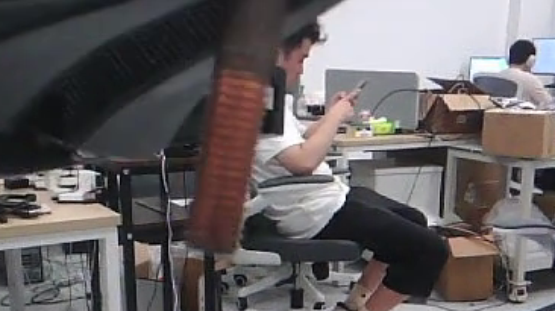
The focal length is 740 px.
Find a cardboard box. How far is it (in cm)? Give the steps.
Pixel: (467, 273)
Endpoints: (464, 301), (471, 239)
Apparent size = sqrt((471 - 464)**2 + (301 - 239)**2) = 62 px
Real size ~ 27.9 cm
Distance from the camera = focal length * real size / apparent size = 740 * 27.9 / 62 = 333.0 cm
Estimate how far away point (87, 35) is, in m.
0.13
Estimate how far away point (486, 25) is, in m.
5.33
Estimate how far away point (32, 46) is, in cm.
13.1
